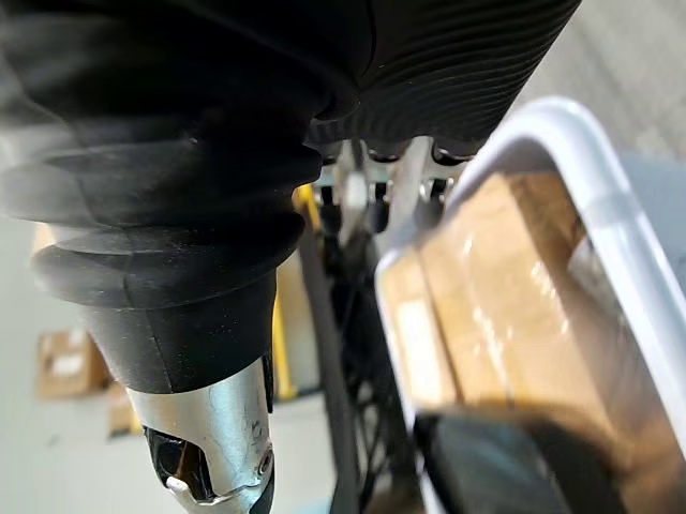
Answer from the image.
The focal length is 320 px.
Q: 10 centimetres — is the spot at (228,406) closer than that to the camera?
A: yes
